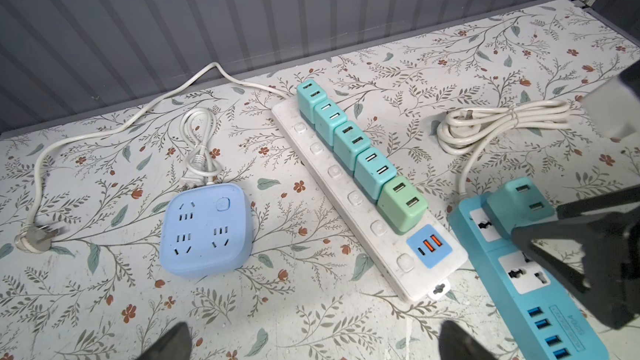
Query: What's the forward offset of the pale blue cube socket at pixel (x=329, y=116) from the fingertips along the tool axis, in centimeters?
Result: ~23.5 centimeters
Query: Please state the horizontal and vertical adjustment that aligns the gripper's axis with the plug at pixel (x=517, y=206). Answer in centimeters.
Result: right by 18.7 centimeters, down by 2.4 centimeters
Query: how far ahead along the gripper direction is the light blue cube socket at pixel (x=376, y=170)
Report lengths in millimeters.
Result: ~173 millimeters
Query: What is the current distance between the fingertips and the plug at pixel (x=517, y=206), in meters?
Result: ~0.231 meters
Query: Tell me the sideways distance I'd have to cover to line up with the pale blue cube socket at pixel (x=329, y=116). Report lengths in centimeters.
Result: right by 2.2 centimeters
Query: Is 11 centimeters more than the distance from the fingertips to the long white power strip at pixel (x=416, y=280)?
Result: no
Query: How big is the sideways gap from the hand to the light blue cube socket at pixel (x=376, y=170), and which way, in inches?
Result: right by 2.6 inches
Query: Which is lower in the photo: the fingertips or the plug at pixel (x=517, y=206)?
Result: the fingertips
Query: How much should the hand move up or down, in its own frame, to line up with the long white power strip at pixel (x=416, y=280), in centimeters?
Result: down by 9.3 centimeters
